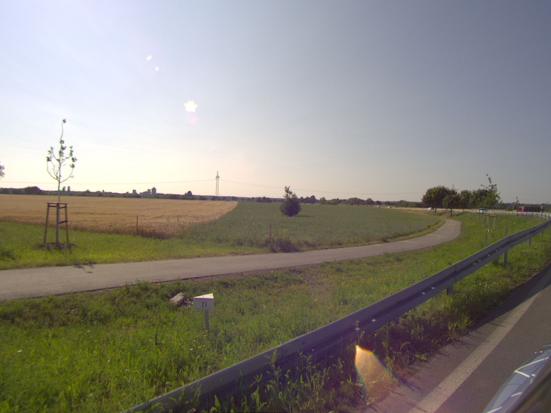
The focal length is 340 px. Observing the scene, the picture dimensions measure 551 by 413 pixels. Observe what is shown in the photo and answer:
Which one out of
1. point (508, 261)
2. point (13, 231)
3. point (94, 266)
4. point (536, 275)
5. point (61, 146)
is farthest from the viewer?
point (13, 231)

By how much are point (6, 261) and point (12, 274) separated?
64.3 inches

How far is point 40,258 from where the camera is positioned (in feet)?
33.5

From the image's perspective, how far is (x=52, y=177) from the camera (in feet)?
43.0

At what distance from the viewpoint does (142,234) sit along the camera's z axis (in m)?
18.7

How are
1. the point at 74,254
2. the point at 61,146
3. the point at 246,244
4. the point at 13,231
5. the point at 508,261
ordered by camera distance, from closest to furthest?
the point at 508,261 → the point at 74,254 → the point at 61,146 → the point at 246,244 → the point at 13,231

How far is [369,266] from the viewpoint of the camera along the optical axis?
13.1 m

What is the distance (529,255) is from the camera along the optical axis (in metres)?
9.36

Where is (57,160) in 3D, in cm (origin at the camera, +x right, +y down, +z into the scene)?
(-898, -183, 1347)

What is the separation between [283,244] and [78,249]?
907 centimetres

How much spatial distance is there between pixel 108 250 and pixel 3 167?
12644 millimetres

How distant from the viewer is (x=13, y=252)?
996 centimetres

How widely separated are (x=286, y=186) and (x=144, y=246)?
62.6 m

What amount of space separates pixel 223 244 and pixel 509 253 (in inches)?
455

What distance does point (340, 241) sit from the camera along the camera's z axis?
22.4 meters

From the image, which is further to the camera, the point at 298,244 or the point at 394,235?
the point at 394,235

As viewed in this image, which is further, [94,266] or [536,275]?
[94,266]

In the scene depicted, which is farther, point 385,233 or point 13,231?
point 385,233

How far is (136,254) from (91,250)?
2202 mm

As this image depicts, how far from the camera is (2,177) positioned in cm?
1972

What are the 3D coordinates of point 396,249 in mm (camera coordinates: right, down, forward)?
(6885, 2378, 20159)

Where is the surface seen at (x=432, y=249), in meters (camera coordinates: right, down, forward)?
(9.27, 2.45, 21.09)

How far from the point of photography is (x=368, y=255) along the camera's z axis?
16.3 meters
